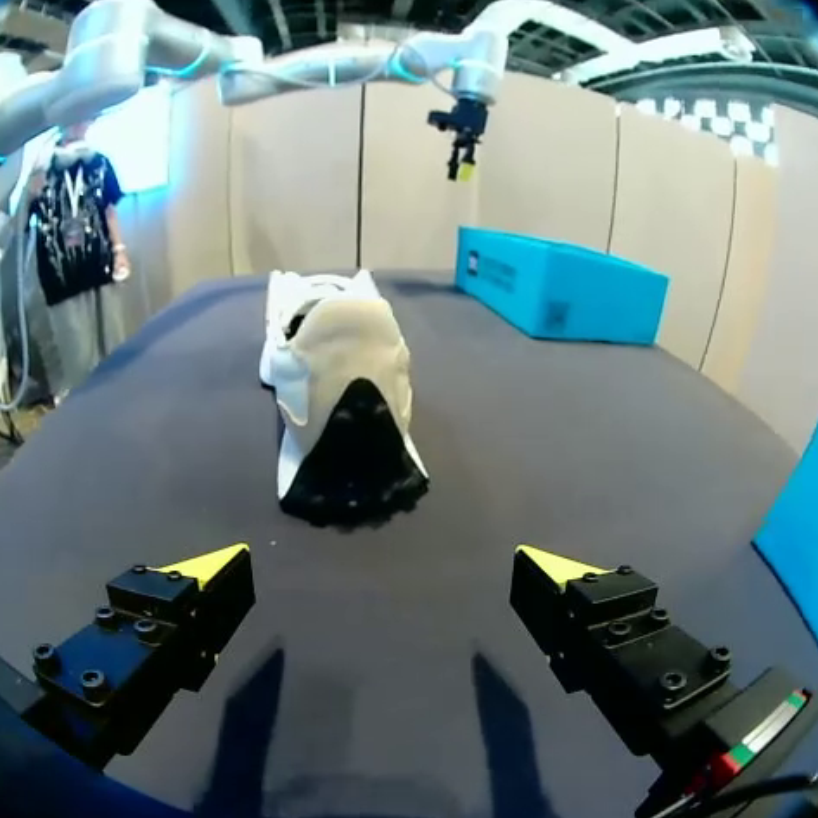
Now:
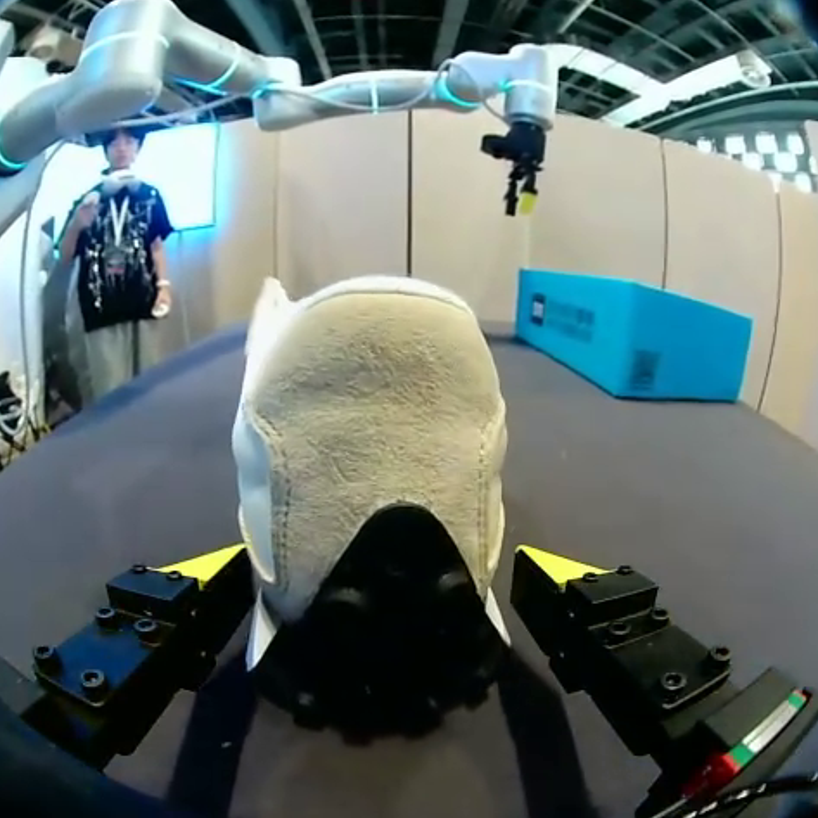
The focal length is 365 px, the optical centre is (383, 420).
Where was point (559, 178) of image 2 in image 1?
[509, 137]
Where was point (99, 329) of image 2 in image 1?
[64, 301]
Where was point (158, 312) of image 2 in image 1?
[118, 276]
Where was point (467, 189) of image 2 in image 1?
[417, 147]
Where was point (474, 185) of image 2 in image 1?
[423, 147]
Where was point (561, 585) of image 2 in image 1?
on the gripper
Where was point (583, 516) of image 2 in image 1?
[485, 415]
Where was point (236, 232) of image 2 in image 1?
[190, 193]
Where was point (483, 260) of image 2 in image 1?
[431, 213]
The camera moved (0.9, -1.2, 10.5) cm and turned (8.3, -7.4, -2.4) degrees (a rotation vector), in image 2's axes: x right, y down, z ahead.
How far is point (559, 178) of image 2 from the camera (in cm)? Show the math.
Match in image 1: (509, 137)
Lens distortion: too large to triangulate
Depth by eye ≈ 140.8 cm
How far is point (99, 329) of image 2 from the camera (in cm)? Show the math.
Match in image 1: (64, 301)
Lens distortion: too large to triangulate
Depth by eye ≈ 107.6 cm
